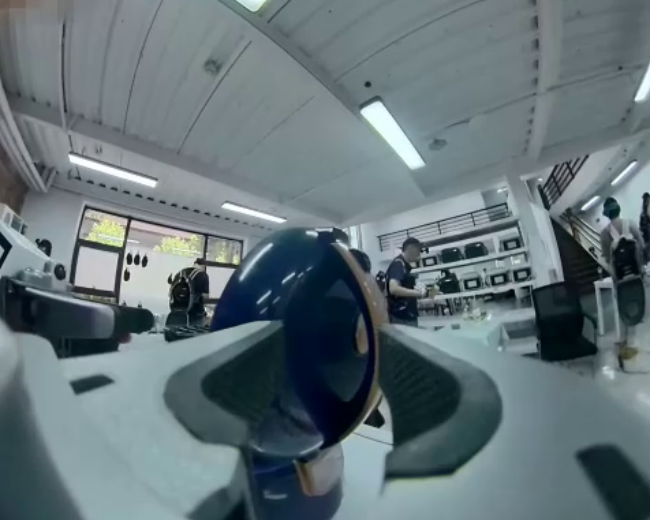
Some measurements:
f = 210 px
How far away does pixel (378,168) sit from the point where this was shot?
about 2.56 meters
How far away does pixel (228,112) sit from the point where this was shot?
about 1.55 meters
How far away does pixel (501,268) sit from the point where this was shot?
about 2.15 meters
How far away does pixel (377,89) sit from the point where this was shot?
about 1.39 meters
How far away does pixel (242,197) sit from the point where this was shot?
about 3.05 meters
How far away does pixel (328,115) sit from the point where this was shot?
about 1.67 meters
